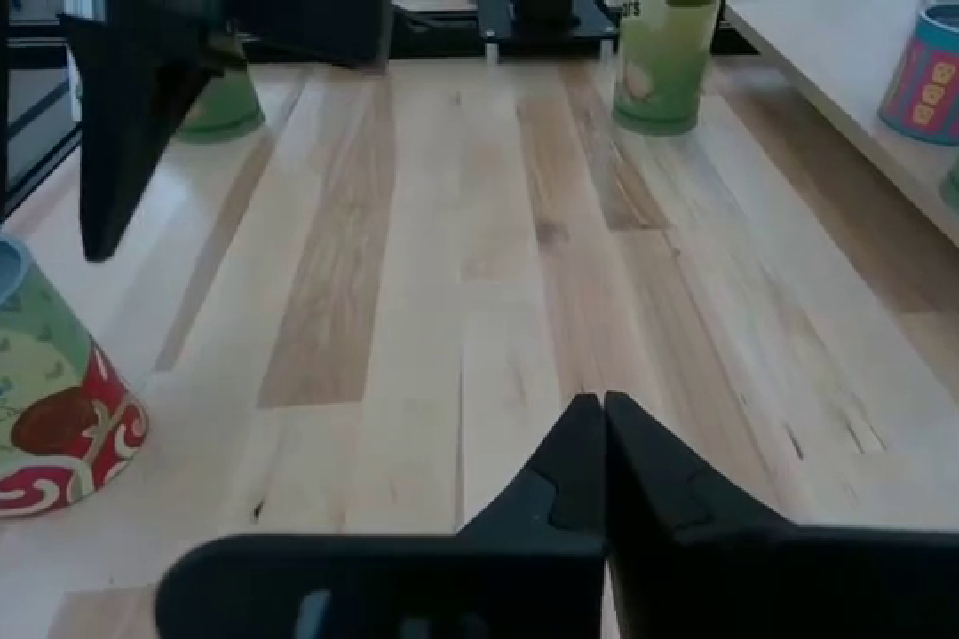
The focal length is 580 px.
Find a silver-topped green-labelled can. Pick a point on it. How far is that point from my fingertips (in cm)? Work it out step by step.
Where the fingertips would meet: at (593, 422), depth ≈ 10.9 cm
Silver-topped green-labelled can: at (650, 89), depth ≈ 41.6 cm
Ahead = object depth - fingertip depth = 41.6 - 10.9 = 30.7 cm
Right of the fingertips ≈ 7.2 cm
Down from the fingertips ≈ -18.8 cm
Distance = √(ahead² + right² + down²) = √(30.7² + 7.2² + (-18.8)²) = 36.7 cm
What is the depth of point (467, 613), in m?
0.037
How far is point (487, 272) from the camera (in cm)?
32.0
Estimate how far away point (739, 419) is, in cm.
25.0
